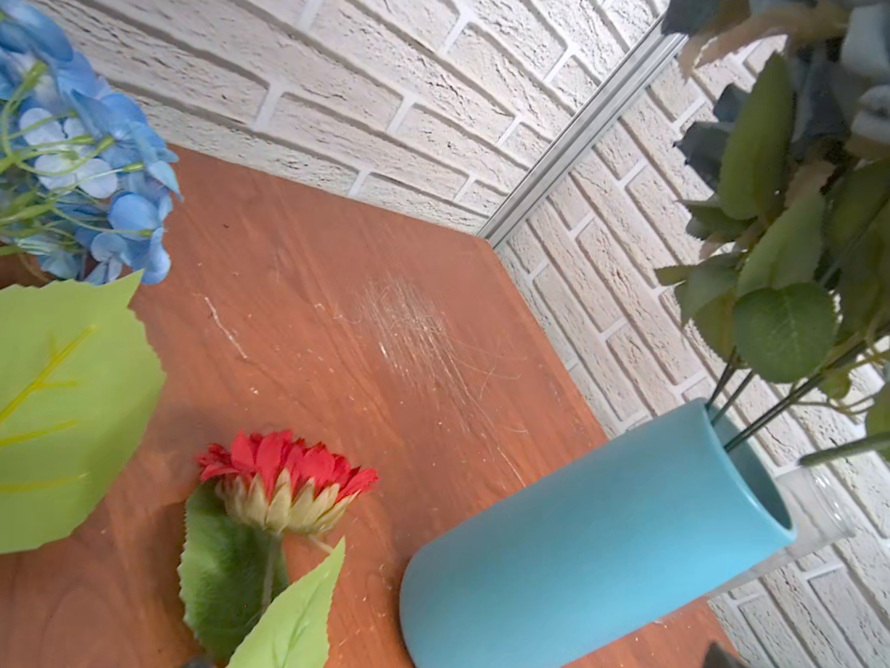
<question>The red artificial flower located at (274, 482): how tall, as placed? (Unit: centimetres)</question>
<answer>7.0 cm</answer>
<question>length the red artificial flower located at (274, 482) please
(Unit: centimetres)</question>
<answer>7.5 cm</answer>
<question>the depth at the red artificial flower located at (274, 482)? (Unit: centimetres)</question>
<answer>24.5 cm</answer>
